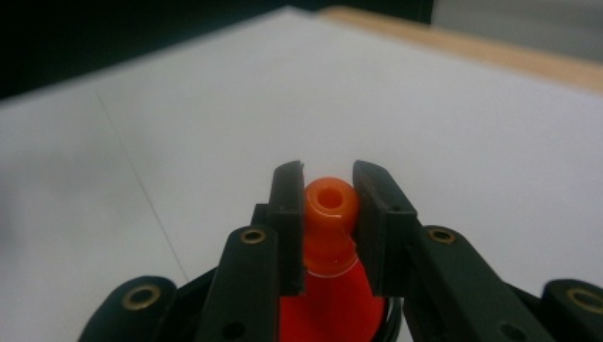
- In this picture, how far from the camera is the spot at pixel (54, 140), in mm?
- Maybe 239 mm.
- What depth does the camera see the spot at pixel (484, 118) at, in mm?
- It's 204 mm away.
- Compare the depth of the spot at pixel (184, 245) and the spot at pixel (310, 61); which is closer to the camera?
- The spot at pixel (184, 245) is in front.
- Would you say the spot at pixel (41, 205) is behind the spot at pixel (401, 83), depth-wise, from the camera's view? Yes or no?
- No
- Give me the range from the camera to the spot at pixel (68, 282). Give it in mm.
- About 146 mm from the camera.
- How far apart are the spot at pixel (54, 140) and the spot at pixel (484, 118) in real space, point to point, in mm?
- About 316 mm apart.
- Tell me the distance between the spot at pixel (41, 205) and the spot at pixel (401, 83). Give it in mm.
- That's roughly 263 mm.
